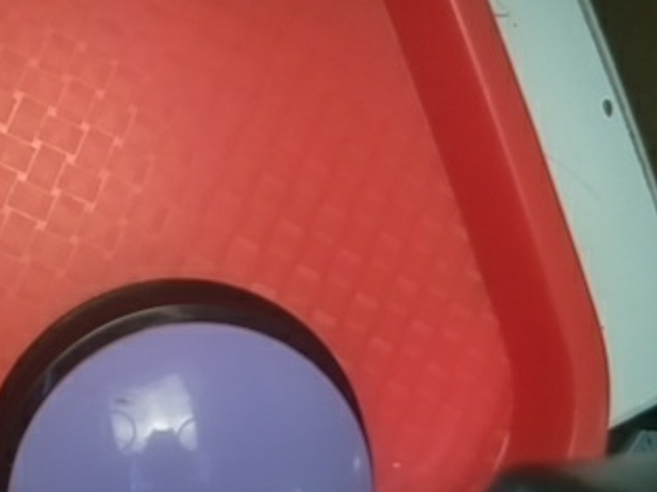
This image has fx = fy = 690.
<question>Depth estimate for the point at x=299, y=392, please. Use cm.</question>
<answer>12.7 cm.</answer>
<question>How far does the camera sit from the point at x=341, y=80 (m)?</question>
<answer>0.173 m.</answer>
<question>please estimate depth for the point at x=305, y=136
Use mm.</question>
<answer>169 mm.</answer>
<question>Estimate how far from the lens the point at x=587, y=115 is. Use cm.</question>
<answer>19.8 cm.</answer>
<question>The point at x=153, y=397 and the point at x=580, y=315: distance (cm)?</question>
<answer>10.6 cm.</answer>
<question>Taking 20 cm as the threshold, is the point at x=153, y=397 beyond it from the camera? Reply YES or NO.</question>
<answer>NO.</answer>
